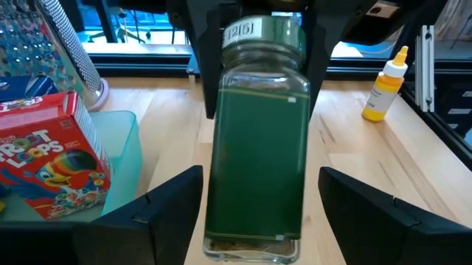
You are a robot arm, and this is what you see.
According to the wrist camera, the small yellow bottle near [389, 81] sits relative to the claw's center line at 11 mm up.
Looking down the gripper's axis, the fingertips are behind the small yellow bottle near [389, 81] by 258 mm.
In the wrist camera view, aligning the jaws with the jar near [254, 205] takes a move of 3 mm to the left and 5 mm down.
